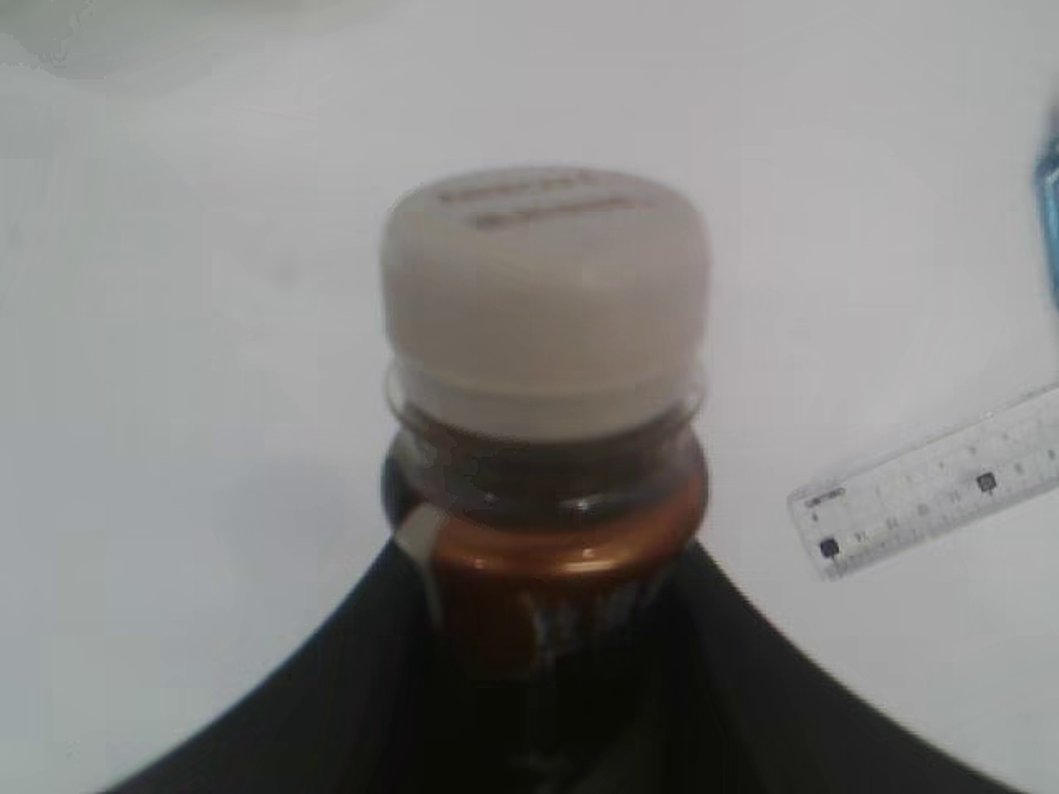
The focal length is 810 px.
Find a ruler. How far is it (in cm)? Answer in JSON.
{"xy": [990, 463], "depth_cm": 25.2}
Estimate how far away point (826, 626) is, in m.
0.26
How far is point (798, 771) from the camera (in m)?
0.06
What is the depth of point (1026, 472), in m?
0.25
